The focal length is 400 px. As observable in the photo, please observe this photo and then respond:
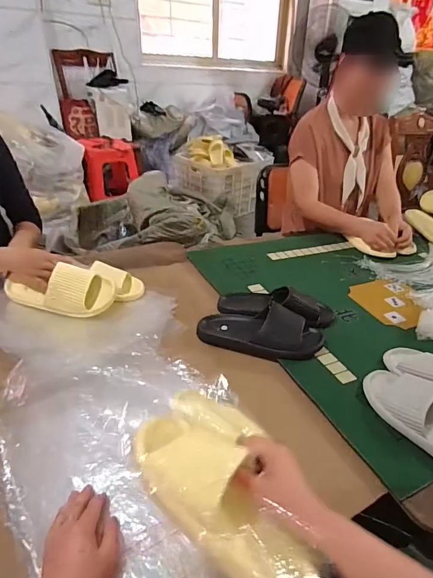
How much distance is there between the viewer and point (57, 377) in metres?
0.735

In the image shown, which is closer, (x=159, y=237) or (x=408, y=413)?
(x=408, y=413)

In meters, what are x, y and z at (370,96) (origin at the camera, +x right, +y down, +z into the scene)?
(0.534, -0.648, 1.394)

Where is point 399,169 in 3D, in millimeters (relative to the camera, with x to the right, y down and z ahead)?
(1008, -640, 2158)

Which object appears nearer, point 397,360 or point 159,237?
point 397,360

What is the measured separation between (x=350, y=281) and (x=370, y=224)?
28.1 centimetres

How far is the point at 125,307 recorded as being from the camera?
0.966 metres

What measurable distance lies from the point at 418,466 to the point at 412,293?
0.592 meters

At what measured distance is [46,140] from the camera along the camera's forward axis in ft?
8.354

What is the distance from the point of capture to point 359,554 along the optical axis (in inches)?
13.82

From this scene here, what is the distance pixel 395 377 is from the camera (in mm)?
723

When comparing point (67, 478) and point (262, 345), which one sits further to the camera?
point (262, 345)

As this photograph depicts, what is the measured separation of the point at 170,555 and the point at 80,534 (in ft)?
0.370

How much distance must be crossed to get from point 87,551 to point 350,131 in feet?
4.789

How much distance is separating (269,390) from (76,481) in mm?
363

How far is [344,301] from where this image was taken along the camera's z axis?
3.424 feet

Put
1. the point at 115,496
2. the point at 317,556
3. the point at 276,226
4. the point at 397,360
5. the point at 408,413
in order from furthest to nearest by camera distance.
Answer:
the point at 276,226 → the point at 397,360 → the point at 408,413 → the point at 115,496 → the point at 317,556

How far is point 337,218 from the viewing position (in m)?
1.392

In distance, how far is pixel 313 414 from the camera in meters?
0.703

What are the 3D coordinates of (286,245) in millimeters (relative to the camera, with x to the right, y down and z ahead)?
(236, -134, 1295)

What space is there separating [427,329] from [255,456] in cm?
65.8

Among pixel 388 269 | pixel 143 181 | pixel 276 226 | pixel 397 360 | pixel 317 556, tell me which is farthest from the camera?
pixel 276 226

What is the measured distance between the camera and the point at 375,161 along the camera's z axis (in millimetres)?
1515
